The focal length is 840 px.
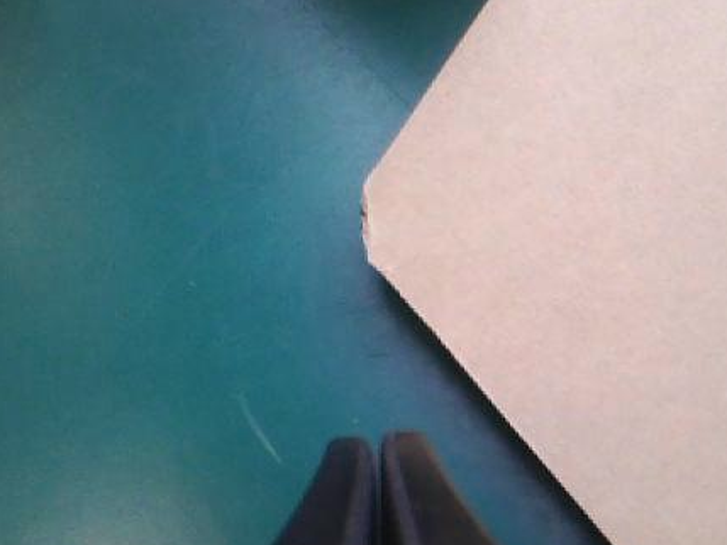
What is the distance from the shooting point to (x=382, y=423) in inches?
7.63

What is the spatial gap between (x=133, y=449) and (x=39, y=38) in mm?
114

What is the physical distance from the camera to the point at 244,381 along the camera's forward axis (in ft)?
0.65

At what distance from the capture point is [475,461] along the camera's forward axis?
0.19 m

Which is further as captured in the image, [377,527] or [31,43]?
[31,43]

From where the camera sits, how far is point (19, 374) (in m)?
0.20

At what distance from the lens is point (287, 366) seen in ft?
0.65

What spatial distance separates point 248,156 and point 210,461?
0.08 metres

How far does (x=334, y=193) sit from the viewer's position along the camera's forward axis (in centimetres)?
20.9

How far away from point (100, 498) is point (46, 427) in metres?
0.02

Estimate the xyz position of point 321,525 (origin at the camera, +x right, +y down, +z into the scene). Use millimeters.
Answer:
(-5, 27, 91)

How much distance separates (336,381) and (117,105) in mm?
93

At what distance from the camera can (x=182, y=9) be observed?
0.23m

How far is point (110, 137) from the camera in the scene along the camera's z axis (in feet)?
0.72

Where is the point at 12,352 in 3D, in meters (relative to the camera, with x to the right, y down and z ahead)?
(-0.086, 0.020, 0.206)

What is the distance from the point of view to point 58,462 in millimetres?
198

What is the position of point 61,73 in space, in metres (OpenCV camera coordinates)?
(-0.080, -0.053, 0.225)

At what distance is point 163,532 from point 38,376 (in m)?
0.05

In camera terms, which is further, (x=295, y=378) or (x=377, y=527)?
(x=295, y=378)

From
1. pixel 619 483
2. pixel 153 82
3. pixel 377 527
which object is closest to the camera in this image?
pixel 377 527

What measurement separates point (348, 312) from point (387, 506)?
10.6 cm

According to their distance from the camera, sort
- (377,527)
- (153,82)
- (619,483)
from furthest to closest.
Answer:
(153,82), (619,483), (377,527)

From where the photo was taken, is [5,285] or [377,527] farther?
[5,285]
